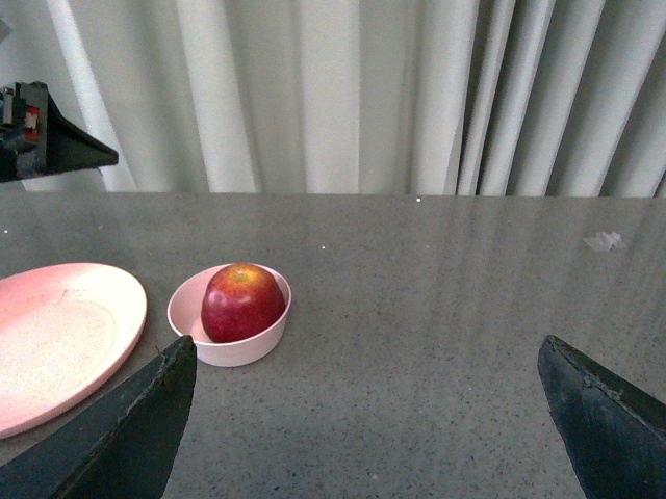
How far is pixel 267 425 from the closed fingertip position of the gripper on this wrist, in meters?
0.277

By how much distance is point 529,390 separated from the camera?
37.0cm

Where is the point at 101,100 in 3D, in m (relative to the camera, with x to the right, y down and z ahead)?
(-0.356, -0.237, 0.630)

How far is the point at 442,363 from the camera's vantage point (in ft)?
1.309

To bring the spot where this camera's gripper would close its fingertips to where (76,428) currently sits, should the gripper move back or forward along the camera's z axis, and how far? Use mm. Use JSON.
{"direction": "back", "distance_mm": 32}

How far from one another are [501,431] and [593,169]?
51.8cm

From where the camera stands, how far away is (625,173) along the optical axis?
67.9 cm

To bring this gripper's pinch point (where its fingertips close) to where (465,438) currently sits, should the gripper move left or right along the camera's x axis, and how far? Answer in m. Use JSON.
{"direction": "right", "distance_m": 0.099}

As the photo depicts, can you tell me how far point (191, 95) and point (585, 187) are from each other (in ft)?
2.175

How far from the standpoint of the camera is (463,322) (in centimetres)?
44.5

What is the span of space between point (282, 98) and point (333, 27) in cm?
13.6

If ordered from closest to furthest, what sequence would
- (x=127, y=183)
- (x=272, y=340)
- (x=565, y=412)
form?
(x=565, y=412), (x=272, y=340), (x=127, y=183)

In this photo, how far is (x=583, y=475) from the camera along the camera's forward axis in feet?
0.280

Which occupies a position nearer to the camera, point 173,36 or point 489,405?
point 489,405

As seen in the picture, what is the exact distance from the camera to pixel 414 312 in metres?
0.460

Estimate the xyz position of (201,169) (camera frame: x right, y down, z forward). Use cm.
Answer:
(-23.9, -15.4, 75.0)

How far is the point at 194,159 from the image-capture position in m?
0.742

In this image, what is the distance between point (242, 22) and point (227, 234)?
1.016 feet

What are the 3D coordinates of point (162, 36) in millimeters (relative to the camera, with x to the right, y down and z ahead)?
(-257, -328, 619)

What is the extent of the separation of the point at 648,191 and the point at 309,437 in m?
0.697

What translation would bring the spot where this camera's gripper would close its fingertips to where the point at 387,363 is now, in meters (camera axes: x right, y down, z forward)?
(0.044, 0.082, 0.299)

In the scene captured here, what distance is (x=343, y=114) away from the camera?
64.1 cm

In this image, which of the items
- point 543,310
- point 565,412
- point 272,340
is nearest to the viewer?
point 565,412

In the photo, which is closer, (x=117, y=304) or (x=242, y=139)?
(x=117, y=304)

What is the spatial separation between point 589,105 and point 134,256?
696 mm

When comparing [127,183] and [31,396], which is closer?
[31,396]

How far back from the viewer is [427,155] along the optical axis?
2.221ft
